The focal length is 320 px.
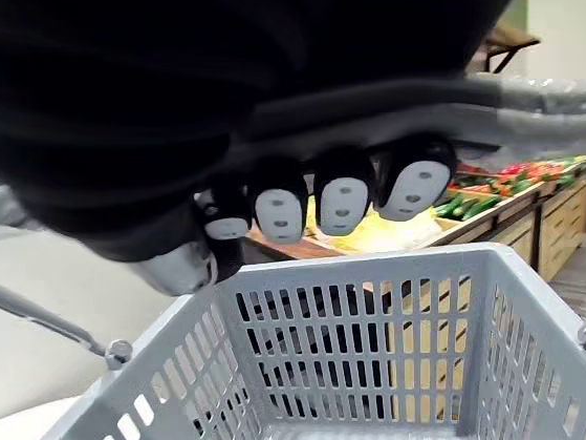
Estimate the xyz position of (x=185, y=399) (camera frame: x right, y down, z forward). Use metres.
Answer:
(-0.082, 0.136, 0.229)

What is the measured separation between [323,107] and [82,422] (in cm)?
18.3

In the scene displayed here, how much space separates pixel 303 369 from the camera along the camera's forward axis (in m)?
0.340

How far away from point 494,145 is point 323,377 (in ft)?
0.971

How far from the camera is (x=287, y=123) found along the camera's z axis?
0.243 ft

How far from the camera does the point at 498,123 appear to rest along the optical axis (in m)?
0.075

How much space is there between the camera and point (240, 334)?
1.003 feet

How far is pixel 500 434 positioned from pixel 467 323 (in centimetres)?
8.4

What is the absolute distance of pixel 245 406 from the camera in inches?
12.20

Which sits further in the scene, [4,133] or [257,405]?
[257,405]

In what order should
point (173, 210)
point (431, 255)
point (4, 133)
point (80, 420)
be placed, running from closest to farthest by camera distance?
point (4, 133)
point (173, 210)
point (80, 420)
point (431, 255)

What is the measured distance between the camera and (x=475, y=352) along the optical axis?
0.895 feet

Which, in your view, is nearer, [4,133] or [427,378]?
[4,133]

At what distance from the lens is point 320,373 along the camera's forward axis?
1.138 ft

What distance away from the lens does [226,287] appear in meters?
0.290

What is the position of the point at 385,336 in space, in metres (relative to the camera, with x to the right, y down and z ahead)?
(0.087, 0.110, 0.293)

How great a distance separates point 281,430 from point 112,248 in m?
0.340

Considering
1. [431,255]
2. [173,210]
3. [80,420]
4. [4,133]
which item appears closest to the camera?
[4,133]

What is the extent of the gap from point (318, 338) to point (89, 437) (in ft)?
0.653

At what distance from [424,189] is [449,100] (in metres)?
0.023

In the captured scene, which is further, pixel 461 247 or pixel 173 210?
pixel 461 247

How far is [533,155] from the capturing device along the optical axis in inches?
3.14

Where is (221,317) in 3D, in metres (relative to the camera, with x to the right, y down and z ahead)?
(-0.069, 0.094, 0.298)
